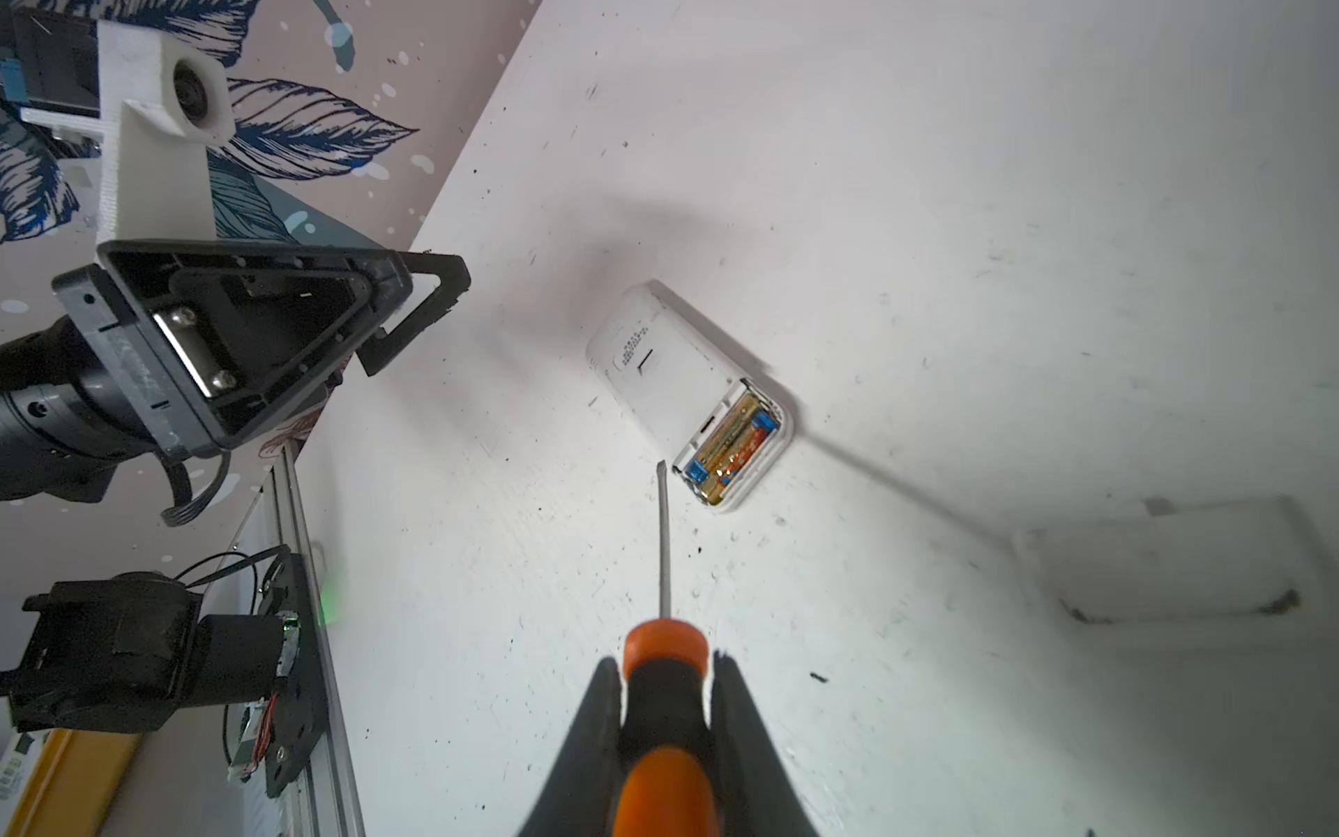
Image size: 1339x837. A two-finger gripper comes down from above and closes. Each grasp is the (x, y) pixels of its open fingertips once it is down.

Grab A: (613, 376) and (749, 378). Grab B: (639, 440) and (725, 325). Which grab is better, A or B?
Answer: B

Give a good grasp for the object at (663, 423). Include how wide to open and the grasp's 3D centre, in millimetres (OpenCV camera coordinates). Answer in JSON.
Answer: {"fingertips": [[637, 440], [725, 322]], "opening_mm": 72, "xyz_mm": [6, -13, 239]}

